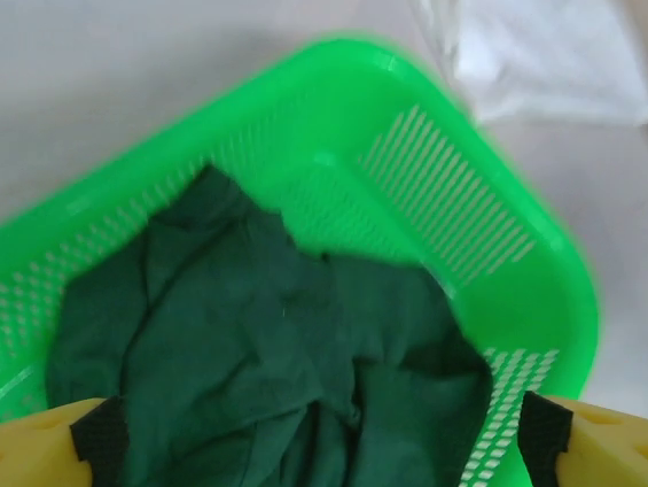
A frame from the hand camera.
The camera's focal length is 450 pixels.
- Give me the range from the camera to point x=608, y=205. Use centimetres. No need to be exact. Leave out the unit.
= 51
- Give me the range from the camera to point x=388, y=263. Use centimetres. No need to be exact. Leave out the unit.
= 36
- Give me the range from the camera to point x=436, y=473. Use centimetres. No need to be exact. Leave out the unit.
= 25
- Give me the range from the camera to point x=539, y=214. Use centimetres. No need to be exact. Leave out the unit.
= 31
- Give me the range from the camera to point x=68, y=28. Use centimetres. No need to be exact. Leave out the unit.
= 31
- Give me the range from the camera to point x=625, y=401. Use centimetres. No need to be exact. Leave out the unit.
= 42
